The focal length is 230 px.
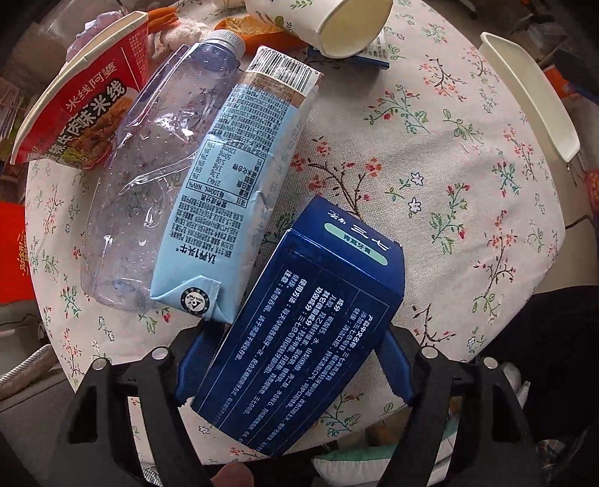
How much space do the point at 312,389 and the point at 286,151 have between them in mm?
97

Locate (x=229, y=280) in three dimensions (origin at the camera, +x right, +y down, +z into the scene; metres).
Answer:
(-0.023, 0.012, 0.080)

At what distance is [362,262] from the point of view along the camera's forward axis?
0.284ft

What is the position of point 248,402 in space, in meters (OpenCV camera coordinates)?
(-0.020, 0.067, 0.084)

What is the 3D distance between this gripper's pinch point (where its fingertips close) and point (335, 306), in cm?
5.1

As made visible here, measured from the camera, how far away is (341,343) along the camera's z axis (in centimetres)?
8.4

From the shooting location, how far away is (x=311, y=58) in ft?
0.427

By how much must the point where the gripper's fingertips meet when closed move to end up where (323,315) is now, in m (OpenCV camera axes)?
(0.011, -0.010, -0.047)

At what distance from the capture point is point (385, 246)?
10.7 cm

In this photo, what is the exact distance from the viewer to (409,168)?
12.6 centimetres

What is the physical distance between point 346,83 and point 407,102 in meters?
0.046

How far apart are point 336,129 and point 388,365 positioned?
132 millimetres

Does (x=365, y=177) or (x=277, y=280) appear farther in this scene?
(x=365, y=177)

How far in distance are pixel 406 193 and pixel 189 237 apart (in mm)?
119

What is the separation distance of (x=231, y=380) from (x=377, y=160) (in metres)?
0.140

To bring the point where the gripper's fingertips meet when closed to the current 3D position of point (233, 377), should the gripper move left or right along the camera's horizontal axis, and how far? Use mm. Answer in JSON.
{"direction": "left", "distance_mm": 25}

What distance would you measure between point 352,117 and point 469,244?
11.5 centimetres

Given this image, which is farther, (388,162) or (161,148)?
(388,162)

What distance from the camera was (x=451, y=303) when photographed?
0.123 meters

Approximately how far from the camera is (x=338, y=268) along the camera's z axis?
83 millimetres

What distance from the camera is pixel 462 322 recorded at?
0.122 metres

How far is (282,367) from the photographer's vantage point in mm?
84

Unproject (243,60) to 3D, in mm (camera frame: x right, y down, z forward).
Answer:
(-40, -145, 132)

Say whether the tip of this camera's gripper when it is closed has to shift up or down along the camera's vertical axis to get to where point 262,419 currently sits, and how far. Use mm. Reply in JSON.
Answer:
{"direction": "down", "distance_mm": 43}

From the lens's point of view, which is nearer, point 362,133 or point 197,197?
point 197,197
